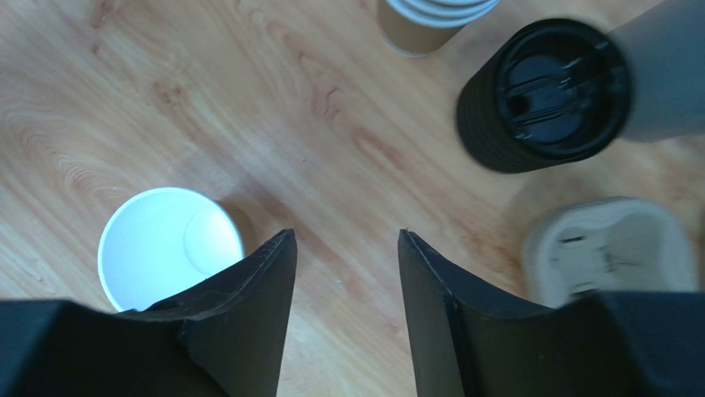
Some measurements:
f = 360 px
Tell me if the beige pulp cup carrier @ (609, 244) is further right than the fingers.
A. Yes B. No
A.
